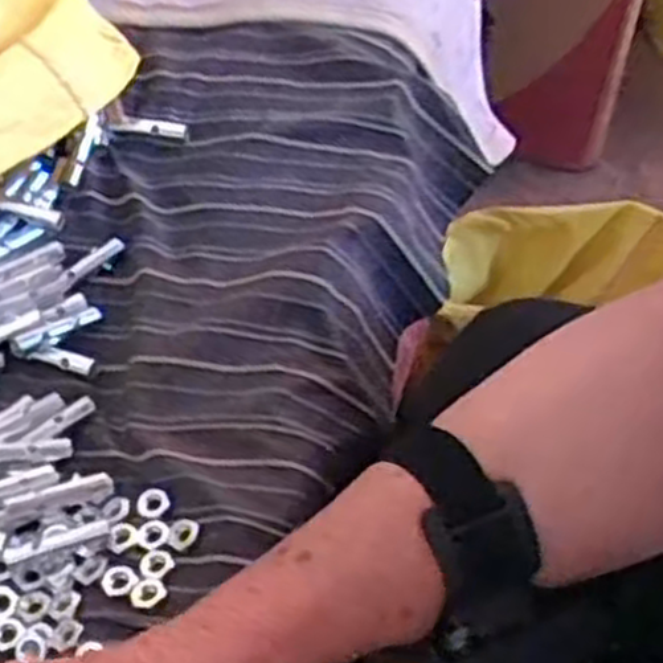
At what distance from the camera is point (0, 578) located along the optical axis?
1.414ft

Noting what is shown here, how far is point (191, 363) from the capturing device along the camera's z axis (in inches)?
19.21

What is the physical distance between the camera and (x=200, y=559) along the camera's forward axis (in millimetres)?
425

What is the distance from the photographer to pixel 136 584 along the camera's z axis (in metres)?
0.42

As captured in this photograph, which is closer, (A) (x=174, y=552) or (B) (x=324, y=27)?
(A) (x=174, y=552)

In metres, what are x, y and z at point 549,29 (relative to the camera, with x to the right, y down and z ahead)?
(0.225, -0.309, 1.096)

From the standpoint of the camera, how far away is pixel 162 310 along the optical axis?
506 millimetres

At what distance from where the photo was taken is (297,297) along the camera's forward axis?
1.643 feet

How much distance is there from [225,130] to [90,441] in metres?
0.20

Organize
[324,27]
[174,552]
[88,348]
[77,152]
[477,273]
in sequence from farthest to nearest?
[477,273] → [324,27] → [77,152] → [88,348] → [174,552]

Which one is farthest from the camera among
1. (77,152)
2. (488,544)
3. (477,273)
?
(477,273)

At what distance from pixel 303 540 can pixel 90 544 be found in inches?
5.13

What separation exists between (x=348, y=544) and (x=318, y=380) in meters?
0.16

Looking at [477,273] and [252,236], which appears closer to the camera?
[252,236]

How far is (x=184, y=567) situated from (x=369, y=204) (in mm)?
215

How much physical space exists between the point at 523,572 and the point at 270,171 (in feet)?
0.94

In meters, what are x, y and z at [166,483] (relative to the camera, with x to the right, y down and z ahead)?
(-0.071, 0.066, 0.449)

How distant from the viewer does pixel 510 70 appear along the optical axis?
113.6 cm

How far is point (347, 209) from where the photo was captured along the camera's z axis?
0.54 metres

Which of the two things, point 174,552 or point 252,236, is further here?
point 252,236

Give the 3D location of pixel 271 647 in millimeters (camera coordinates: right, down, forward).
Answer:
(-19, 100, 323)

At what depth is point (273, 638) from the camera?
323mm

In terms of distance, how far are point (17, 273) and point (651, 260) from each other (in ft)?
1.73
